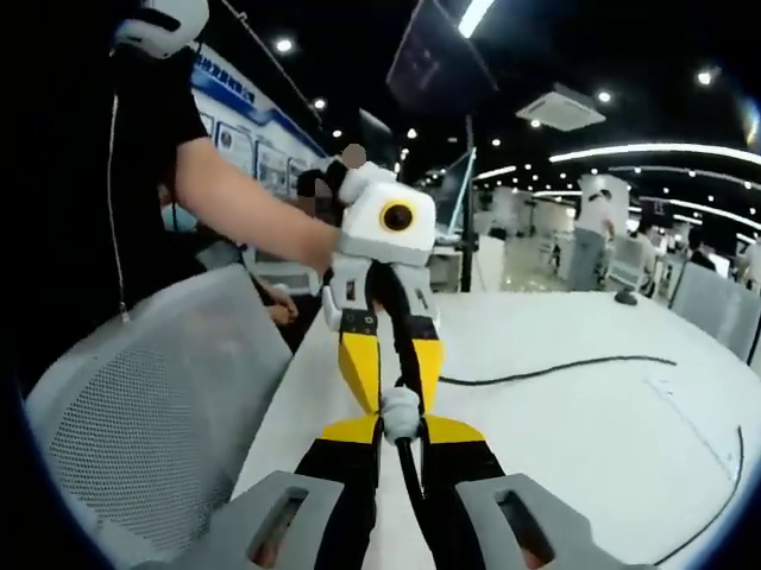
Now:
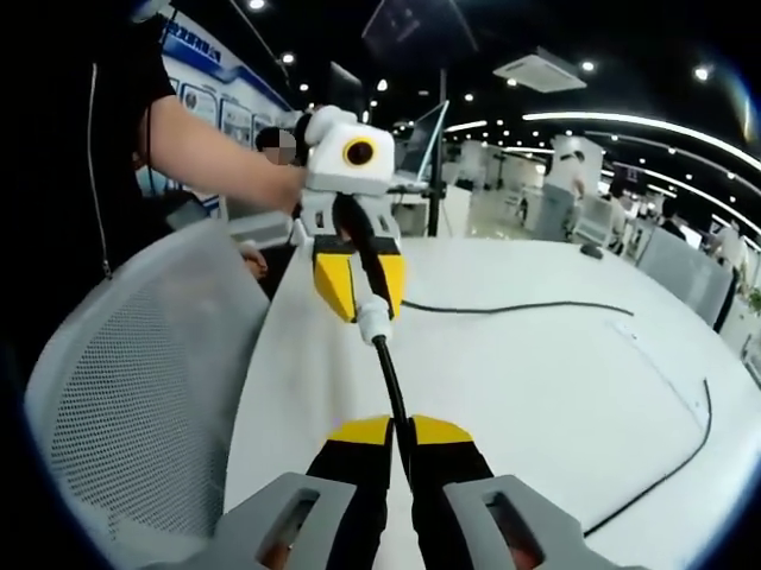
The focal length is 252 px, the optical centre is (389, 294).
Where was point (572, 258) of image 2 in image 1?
[607, 308]
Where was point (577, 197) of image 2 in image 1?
[607, 239]
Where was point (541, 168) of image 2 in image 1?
[571, 211]
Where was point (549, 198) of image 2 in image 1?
[581, 243]
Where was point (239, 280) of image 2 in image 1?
[261, 329]
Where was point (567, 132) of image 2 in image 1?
[593, 170]
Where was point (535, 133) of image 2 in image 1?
[563, 175]
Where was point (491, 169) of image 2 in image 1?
[523, 215]
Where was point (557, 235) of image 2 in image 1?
[590, 281]
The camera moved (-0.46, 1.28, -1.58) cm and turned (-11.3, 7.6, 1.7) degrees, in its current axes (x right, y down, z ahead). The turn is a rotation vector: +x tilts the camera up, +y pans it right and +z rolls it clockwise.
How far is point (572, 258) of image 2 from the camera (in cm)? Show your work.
Match in image 1: (607, 308)
Lens distortion: too large to triangulate
Depth by eye ≈ 63.0 cm
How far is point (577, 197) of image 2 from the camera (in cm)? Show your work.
Match in image 1: (607, 239)
Lens distortion: too large to triangulate
Depth by eye ≈ 251.2 cm
